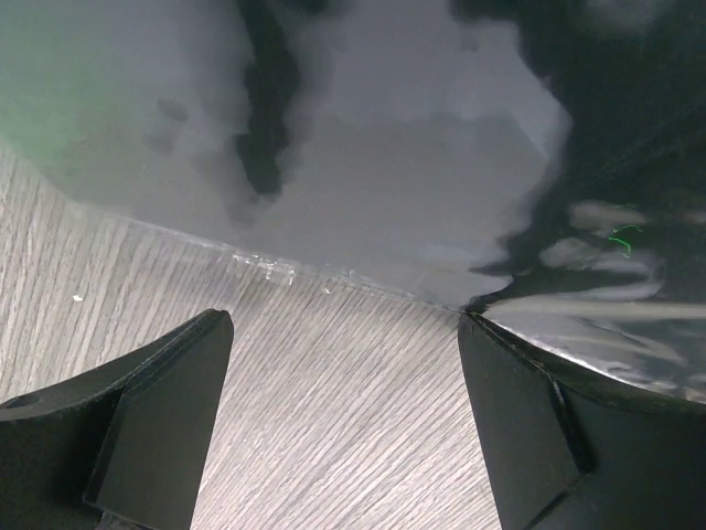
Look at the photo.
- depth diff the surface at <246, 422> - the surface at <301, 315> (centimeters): 2.9
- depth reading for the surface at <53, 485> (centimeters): 6.1
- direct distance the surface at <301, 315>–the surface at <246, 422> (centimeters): 6.4
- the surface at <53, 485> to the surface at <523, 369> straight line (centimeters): 8.7
